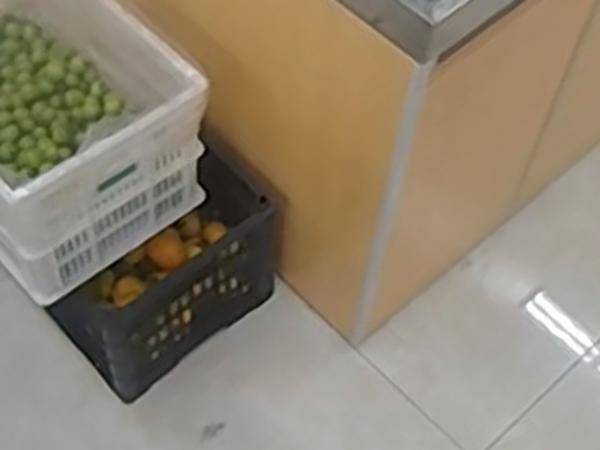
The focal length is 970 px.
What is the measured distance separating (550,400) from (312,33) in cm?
75.7

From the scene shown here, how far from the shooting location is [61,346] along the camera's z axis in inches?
63.61

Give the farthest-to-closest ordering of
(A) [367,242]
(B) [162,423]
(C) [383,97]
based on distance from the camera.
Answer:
(B) [162,423] → (A) [367,242] → (C) [383,97]

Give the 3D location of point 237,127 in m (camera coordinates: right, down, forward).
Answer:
(-0.095, -0.145, 1.463)

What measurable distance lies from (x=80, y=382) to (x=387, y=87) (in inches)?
28.55

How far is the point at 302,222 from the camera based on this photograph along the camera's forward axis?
1.494 meters

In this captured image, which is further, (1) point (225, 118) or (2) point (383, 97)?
(1) point (225, 118)

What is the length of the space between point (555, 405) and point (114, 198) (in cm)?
82.8

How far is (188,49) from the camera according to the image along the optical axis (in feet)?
4.828

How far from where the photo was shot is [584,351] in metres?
1.693

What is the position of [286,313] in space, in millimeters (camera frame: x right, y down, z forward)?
(-25, 155, 1684)

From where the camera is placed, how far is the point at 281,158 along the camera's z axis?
1.449m

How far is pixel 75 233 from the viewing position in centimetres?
130.3

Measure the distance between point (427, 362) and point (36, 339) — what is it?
2.182ft

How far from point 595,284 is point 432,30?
0.888 metres

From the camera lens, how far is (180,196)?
142.9 cm

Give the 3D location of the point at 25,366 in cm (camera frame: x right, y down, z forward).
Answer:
(-46.4, 23.8, 160.8)

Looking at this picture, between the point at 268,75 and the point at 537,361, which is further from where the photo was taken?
the point at 537,361

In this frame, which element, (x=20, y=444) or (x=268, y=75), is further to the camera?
(x=20, y=444)

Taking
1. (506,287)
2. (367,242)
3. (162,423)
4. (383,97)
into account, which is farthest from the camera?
(506,287)

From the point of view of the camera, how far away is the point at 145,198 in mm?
1366

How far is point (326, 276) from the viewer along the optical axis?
1525 mm

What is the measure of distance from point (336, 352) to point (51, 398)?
0.485 metres
